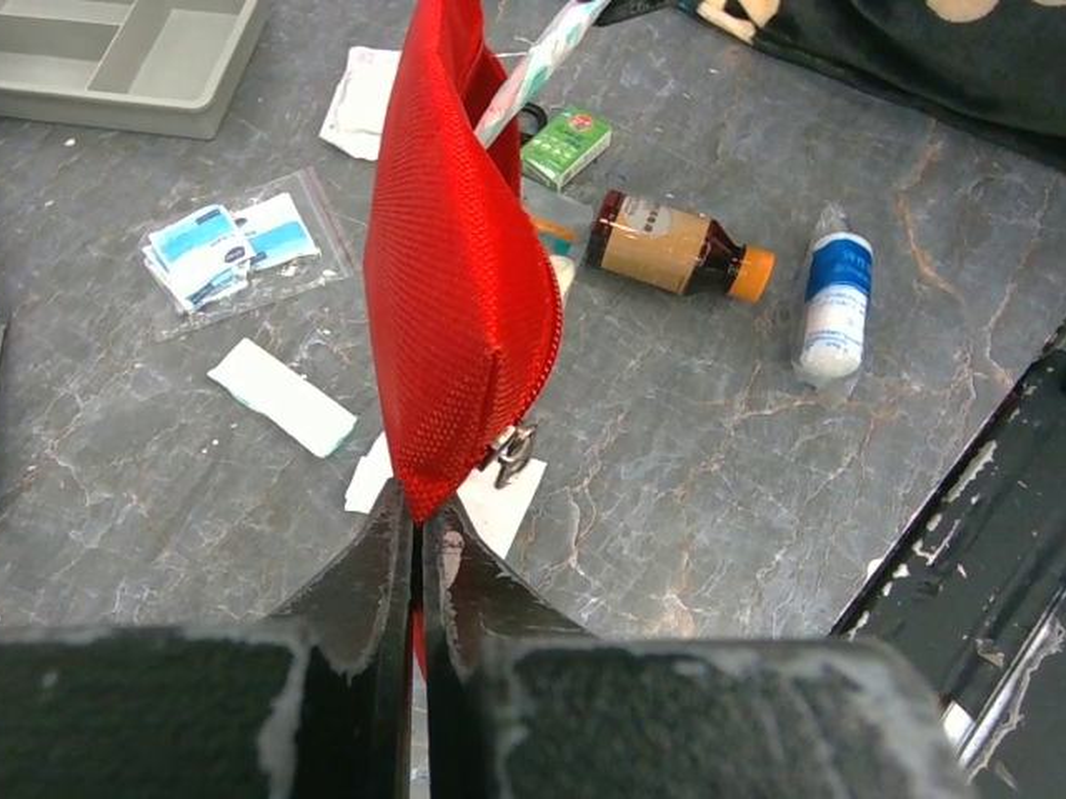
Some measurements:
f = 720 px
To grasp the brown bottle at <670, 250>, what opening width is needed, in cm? 4.5
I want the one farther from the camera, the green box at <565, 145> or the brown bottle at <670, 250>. green box
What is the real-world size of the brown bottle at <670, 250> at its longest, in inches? 3.9
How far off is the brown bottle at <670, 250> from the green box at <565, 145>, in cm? 11.0
